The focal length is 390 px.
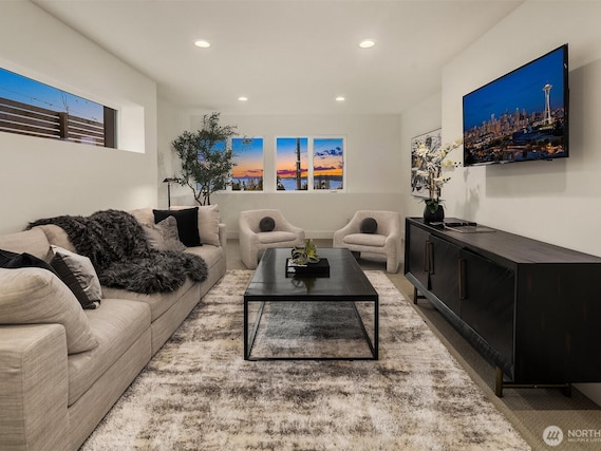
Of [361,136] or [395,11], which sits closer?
[395,11]

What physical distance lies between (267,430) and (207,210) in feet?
10.5

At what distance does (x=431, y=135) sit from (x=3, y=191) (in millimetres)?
5531

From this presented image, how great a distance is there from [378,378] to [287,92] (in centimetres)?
458

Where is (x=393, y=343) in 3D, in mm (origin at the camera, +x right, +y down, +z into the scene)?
(662, 842, 2745)

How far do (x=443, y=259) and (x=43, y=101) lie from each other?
3.66 metres

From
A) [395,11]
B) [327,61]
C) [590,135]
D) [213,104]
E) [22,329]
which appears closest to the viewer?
[22,329]

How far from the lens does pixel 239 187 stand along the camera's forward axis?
8.08m

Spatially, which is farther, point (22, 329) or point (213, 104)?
point (213, 104)

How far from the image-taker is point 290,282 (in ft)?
9.38

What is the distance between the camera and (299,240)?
573 centimetres

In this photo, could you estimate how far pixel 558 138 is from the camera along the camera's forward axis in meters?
2.31

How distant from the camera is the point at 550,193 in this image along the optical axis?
254 cm

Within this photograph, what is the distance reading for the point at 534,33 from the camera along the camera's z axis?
276 cm

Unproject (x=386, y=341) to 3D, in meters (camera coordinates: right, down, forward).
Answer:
(0.62, 0.84, 2.78)

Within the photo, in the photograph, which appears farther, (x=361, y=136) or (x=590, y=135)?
(x=361, y=136)

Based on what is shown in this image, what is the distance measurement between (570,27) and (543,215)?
118 centimetres

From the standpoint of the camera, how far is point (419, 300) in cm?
378

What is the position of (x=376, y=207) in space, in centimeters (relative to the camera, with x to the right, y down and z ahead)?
(155, -37, 788)

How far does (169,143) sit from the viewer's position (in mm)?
6748

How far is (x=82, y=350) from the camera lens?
5.64ft

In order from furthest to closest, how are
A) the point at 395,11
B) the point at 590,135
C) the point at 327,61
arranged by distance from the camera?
the point at 327,61 > the point at 395,11 > the point at 590,135

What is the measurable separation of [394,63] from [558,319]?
3.40 metres
